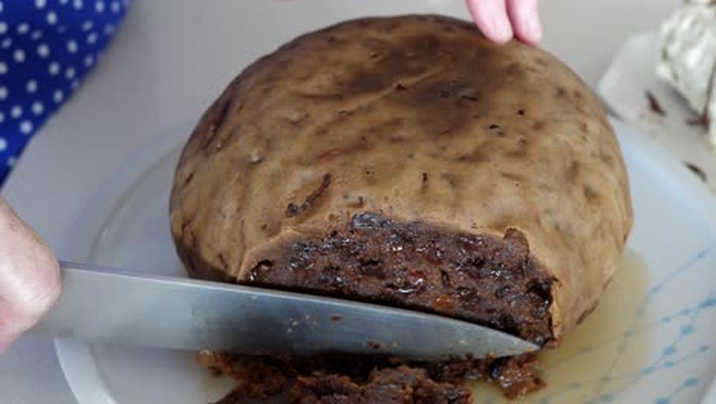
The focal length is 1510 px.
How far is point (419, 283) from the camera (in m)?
0.636
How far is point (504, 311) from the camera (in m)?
0.643
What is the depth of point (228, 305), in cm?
62.5
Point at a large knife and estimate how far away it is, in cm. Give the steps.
Pixel: (253, 319)
Edges: (55, 305), (533, 346)
Apparent size = sqrt((533 - 55)**2 + (346 - 305)**2) = 480 px
Actual size ~ 20.0 cm
Depth = focal length * actual size / apparent size = 1510 * 20.0 / 480 = 62.9 cm
